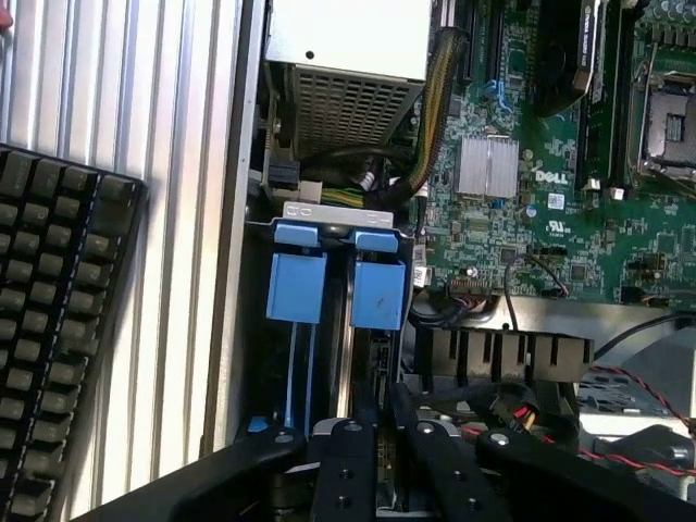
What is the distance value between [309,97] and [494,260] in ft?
0.65

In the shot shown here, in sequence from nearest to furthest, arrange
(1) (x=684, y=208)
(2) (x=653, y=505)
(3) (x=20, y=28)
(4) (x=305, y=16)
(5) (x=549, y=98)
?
(2) (x=653, y=505) → (4) (x=305, y=16) → (5) (x=549, y=98) → (3) (x=20, y=28) → (1) (x=684, y=208)

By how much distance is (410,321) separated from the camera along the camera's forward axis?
1.009 feet

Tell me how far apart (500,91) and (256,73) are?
21.9 cm

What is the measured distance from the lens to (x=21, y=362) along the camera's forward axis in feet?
0.92

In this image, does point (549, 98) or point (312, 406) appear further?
point (549, 98)

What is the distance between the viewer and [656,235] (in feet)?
1.11

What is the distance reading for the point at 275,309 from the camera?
0.17 m

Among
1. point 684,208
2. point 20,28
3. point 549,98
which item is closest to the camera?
point 549,98

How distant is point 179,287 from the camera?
0.32 m

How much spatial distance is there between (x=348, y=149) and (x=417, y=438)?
0.16 metres

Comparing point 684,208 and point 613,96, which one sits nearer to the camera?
point 613,96

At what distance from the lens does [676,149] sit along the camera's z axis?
33.7cm

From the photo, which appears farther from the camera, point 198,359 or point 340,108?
point 198,359

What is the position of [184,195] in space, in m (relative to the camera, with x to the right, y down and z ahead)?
(-0.123, -0.053, 0.322)

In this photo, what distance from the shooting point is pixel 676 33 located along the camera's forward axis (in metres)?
0.33

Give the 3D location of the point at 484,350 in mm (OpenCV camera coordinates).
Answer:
(78, 48, 243)

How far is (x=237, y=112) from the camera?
155 millimetres

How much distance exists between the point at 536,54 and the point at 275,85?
0.23m

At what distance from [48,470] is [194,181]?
0.725 ft

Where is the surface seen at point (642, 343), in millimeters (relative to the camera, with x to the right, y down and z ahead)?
(232, 61, 333)

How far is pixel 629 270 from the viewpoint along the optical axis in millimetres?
335

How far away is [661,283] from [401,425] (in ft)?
1.07
